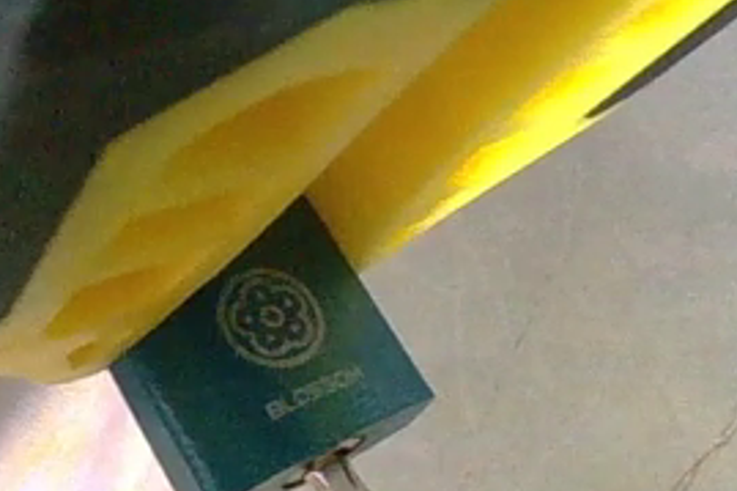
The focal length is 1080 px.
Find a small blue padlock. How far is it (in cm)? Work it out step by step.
Pixel: (278, 374)
Edges: (148, 444), (372, 300)
Size in pixels = sqrt((372 - 148)^2 + (444 - 300)^2) = 266 px
Real size: about 2.2 cm
Distance = focal length * real size / size in pixels = 1080 * 2.2 / 266 = 8.9 cm
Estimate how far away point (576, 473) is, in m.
0.131
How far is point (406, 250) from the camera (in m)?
0.153
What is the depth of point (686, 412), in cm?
12.9
